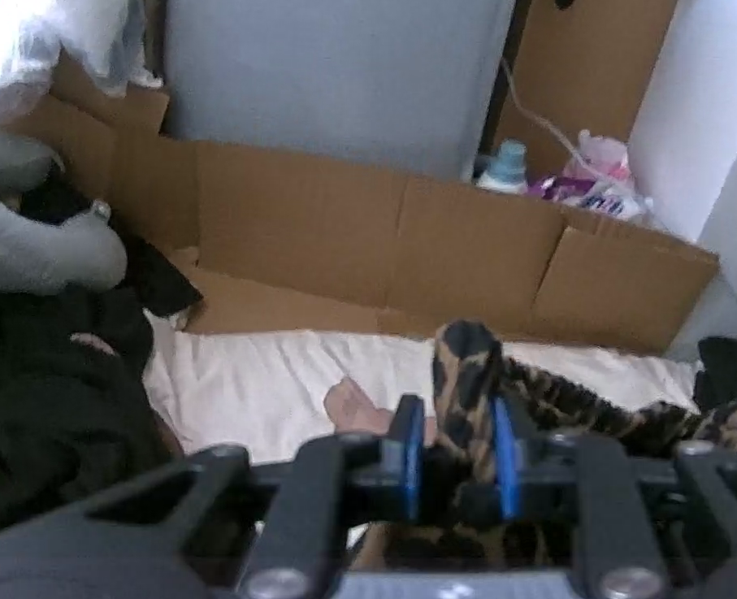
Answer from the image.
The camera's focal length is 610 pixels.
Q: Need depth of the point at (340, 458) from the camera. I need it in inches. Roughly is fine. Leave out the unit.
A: 4
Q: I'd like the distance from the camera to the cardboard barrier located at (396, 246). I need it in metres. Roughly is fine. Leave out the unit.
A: 0.82
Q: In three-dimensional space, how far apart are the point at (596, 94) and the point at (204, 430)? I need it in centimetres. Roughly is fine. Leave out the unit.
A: 77
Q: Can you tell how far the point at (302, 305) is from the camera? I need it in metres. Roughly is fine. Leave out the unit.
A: 0.86
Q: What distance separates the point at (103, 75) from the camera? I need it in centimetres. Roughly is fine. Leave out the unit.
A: 63
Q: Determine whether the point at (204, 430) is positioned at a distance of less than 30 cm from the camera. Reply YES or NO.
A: NO.
